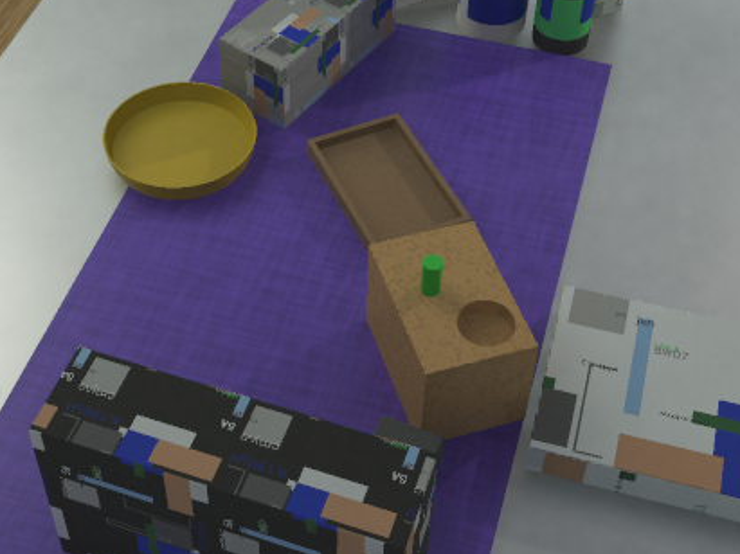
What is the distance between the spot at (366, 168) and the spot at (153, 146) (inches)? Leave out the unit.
5.9

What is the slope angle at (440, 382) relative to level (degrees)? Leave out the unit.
90

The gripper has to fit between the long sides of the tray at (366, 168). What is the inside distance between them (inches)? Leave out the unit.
2.4

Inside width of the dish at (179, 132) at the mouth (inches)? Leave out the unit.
4.1

